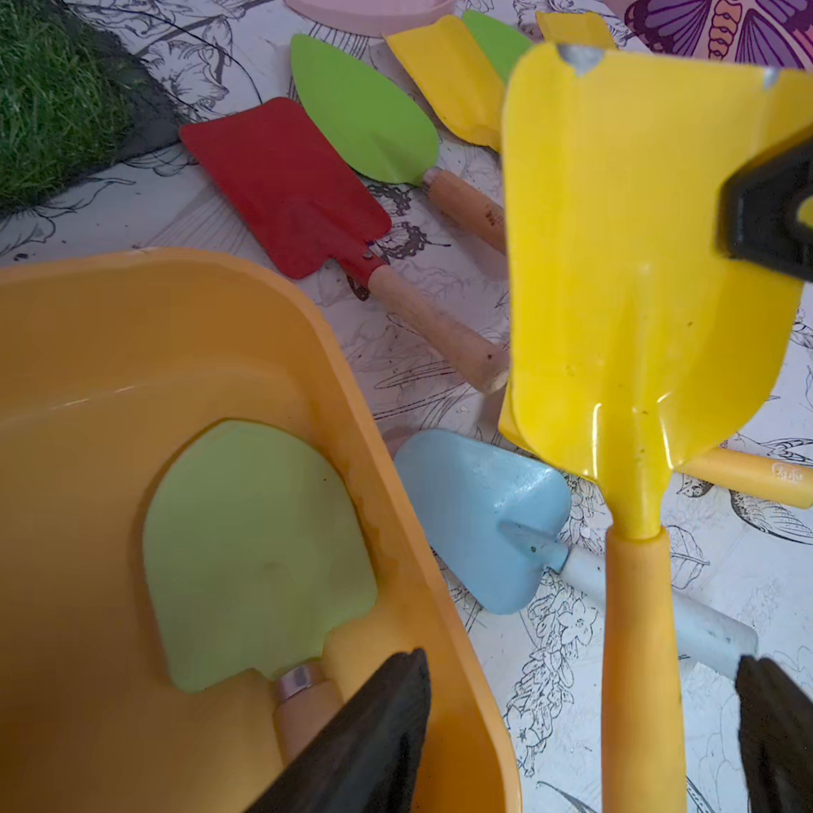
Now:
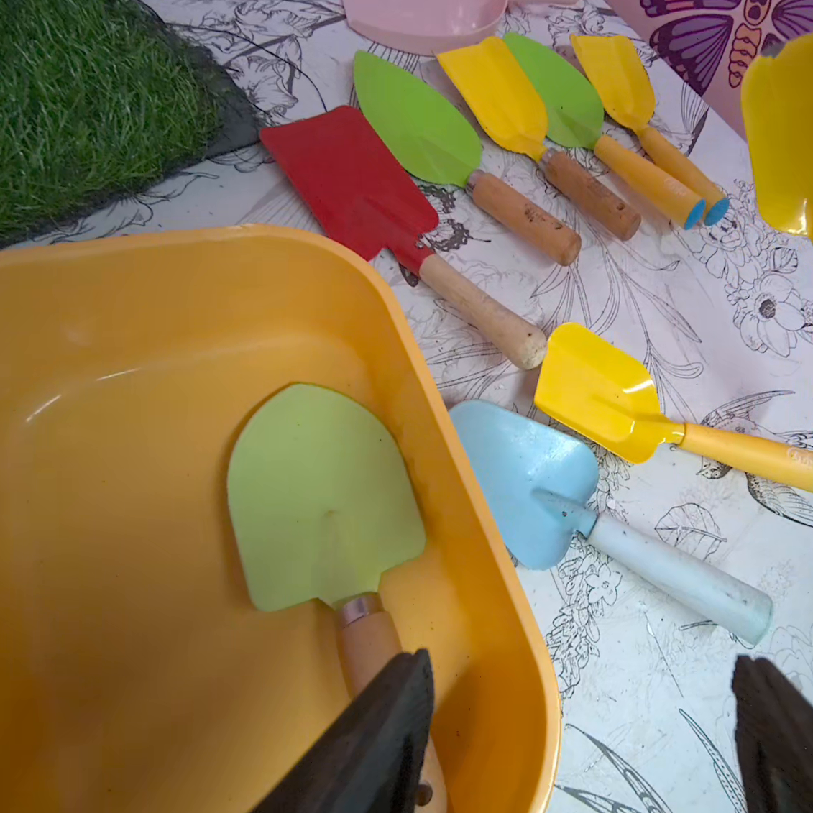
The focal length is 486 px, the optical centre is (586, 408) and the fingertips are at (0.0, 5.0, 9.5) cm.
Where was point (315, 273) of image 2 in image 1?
[239, 299]
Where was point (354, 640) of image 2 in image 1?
[293, 717]
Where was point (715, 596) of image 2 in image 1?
[696, 635]
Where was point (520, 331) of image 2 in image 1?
[479, 351]
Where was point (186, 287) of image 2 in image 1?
[82, 322]
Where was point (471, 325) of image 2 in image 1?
[429, 343]
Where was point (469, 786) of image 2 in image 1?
out of view
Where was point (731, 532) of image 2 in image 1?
[714, 554]
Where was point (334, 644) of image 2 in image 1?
[270, 723]
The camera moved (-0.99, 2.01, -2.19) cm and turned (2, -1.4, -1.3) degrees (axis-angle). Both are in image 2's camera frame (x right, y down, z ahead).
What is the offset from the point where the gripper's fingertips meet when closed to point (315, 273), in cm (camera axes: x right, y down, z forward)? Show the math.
In image 1: (239, 299)
Lens distortion: small
Without the rotation = (239, 299) rotated by (-2, 1.4, 1.3) degrees = (261, 311)
Shift in x = 261 − 315 = -54 px
Pixels from centre = 261 − 586 = -325 px
Depth = (focal length × move right − pixels from centre × move ahead) / shift = (486 × (-0.99) − (-325) × (-2.19)) / (-54) = (-481.14 − 711.75) / (-54) = -1192.89 / (-54) = 22.1 cm
Right of the camera ≈ -12.3 cm
Down from the camera ≈ -5.7 cm
Offset = (right, down, depth) − fingertips = (-12.3, -5.7, 22.1) − (0.0, 5.0, 9.5) = (-12.3, -10.7, 12.6) cm
Between the fingers? no
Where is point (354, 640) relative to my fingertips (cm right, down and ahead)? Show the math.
In image 1: (293, 717)
Lens distortion: small
Without the rotation = (293, 717) rotated by (-2, 1.4, 1.3) degrees = (295, 730)
Shift in y = 730 − 640 = 90 px
Pixels from centre = 730 − 408 = 322 px
Depth = (focal length × move down − pixels from centre × move ahead) / shift = (486 × 2.01 − 322 × (-2.19)) / 90 = (976.86 − (-705.18)) / 90 = 1682.04 / 90 = 18.7 cm
Right of the camera ≈ -8.9 cm
Down from the camera ≈ 8.4 cm
Offset = (right, down, depth) − fingertips = (-8.9, 8.4, 18.7) − (0.0, 5.0, 9.5) = (-8.9, 3.4, 9.2) cm
Between the fingers? no
